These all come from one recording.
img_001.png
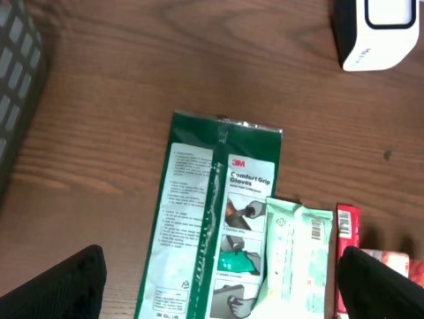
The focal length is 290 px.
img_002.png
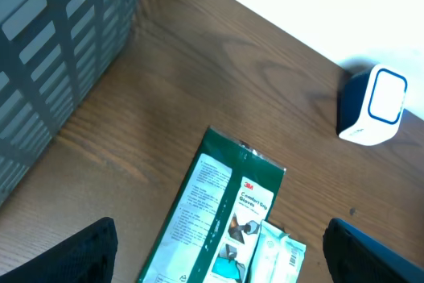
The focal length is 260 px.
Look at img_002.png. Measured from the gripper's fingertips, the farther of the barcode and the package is the barcode.
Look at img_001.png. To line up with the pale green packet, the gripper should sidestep right.
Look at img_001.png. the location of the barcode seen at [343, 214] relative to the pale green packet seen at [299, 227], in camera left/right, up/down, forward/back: 64 mm right, 10 mm up and 27 mm forward
